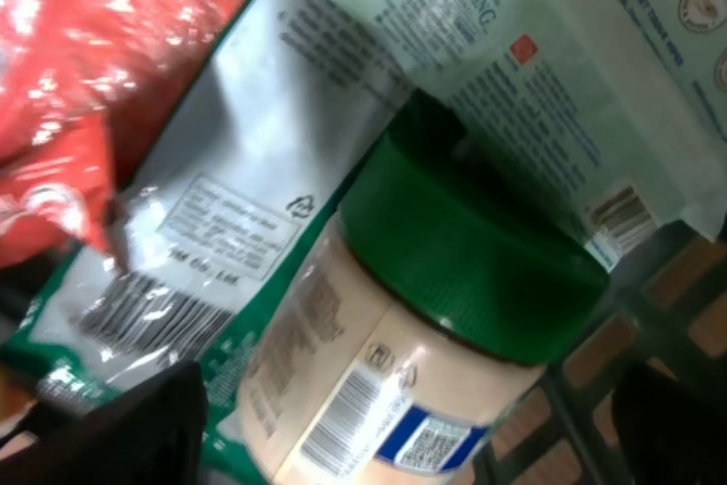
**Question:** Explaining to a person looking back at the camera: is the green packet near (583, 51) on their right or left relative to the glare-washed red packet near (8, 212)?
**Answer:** Left.

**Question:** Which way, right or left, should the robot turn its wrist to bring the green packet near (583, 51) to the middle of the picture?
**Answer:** Right.

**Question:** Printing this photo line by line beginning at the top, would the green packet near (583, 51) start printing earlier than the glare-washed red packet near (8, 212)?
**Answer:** Yes.

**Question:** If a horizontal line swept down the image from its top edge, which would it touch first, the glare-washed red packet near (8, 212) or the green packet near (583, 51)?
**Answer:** The green packet.

